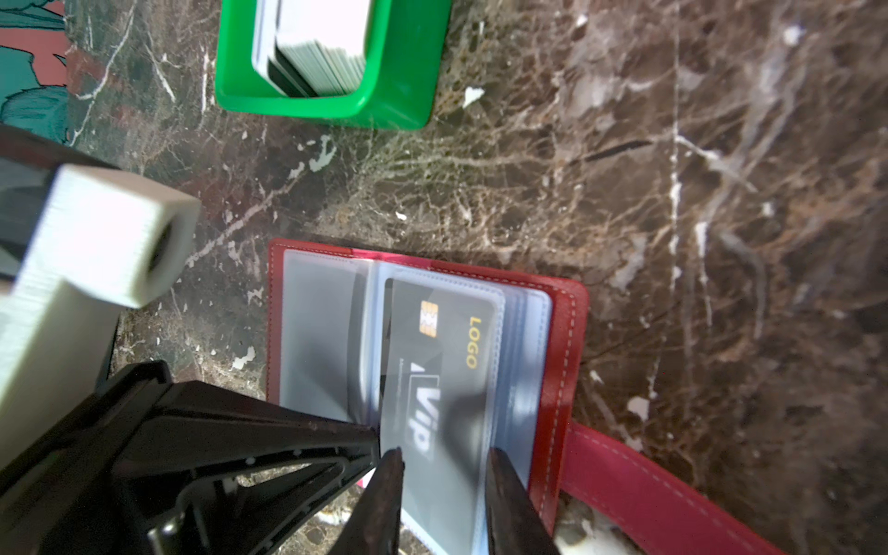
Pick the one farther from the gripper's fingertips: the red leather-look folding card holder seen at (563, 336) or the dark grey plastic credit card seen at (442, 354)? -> red leather-look folding card holder
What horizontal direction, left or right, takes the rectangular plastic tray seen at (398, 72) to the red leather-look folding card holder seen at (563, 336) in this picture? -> right
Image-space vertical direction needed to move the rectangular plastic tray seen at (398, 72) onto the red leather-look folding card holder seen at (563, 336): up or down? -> down
